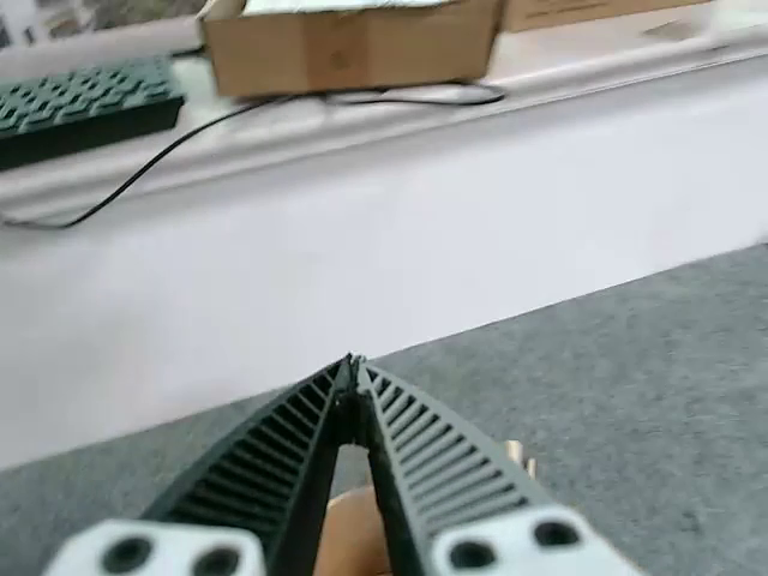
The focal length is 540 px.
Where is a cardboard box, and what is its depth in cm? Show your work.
Pixel: (349, 49)
Opposite edges: (207, 49), (492, 49)
Apparent size = 492 - 207 = 285 px
Physical size ≈ 17.6 cm
Distance = focal length · physical size / apparent size = 540 · 17.6 / 285 = 33.3 cm
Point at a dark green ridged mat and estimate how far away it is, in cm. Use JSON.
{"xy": [84, 101], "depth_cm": 34.3}
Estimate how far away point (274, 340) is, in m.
0.49
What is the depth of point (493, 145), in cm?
42.4
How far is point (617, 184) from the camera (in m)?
0.48
